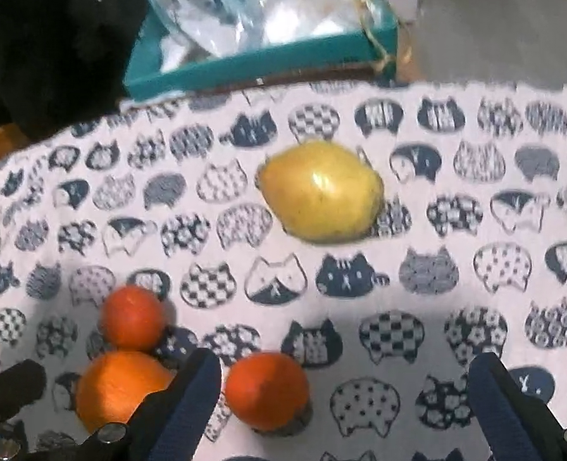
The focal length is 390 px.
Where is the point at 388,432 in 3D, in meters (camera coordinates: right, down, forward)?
(0.056, 0.114, 0.193)

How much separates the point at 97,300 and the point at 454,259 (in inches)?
10.39

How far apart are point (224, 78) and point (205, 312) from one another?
30.7 centimetres

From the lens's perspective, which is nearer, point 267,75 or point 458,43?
point 267,75

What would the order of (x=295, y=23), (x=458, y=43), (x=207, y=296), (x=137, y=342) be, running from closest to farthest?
(x=137, y=342) < (x=207, y=296) < (x=295, y=23) < (x=458, y=43)

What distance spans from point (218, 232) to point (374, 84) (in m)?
0.18

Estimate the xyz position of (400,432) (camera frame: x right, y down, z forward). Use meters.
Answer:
(0.063, 0.114, 0.191)

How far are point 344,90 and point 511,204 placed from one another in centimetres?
16.4

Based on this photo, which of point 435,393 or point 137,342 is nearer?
point 435,393

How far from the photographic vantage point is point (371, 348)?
22.5 centimetres

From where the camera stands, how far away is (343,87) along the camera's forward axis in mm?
314

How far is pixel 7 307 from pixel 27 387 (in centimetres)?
18.9

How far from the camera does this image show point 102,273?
0.29 meters

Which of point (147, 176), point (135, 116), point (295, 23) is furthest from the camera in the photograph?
point (295, 23)

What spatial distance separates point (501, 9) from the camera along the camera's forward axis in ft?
3.37

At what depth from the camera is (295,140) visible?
12.22 inches

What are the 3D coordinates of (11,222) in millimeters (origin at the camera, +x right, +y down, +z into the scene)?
(-294, -14, 344)

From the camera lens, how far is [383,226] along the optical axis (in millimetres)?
266

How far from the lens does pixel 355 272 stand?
0.26m

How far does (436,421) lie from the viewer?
0.19m

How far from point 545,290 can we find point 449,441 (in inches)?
4.60

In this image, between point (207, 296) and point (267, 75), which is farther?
point (267, 75)

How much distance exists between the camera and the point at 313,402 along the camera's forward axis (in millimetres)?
214
